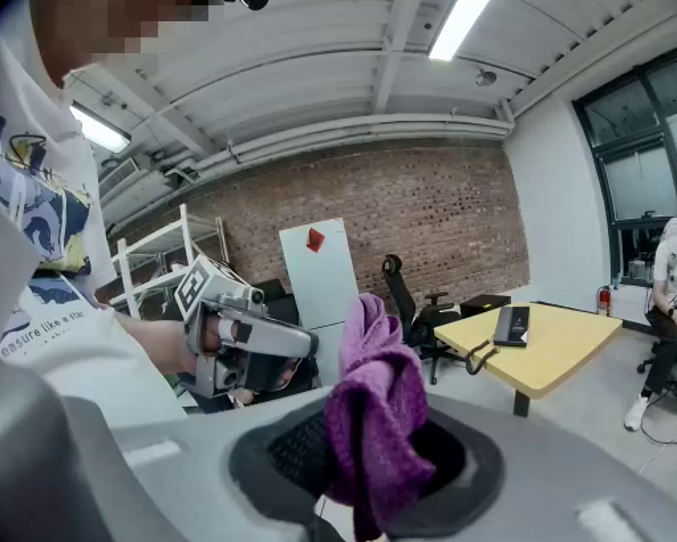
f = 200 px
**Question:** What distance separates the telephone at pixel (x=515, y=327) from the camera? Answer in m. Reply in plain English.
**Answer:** Looking through the camera, the telephone at pixel (x=515, y=327) is about 0.50 m away.

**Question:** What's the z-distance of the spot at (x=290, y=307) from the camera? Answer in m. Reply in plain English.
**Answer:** The spot at (x=290, y=307) lies at roughly 1.56 m from the camera.

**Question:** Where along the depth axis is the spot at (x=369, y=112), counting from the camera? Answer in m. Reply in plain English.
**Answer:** The camera sees the spot at (x=369, y=112) at a depth of 2.00 m.

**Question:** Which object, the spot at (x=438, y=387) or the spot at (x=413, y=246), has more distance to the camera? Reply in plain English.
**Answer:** When the spot at (x=438, y=387) and the spot at (x=413, y=246) are compared by camera distance, the farther is the spot at (x=413, y=246).

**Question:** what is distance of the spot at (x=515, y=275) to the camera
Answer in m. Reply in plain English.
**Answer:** From the viewpoint of this photo, the spot at (x=515, y=275) is 2.04 m away.

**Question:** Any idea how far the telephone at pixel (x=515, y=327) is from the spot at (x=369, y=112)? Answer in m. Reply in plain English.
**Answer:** The distance separating the telephone at pixel (x=515, y=327) and the spot at (x=369, y=112) is roughly 2.51 m.

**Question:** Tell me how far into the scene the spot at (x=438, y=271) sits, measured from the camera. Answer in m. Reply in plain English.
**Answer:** Seen from the camera, the spot at (x=438, y=271) lies at a depth of 2.14 m.

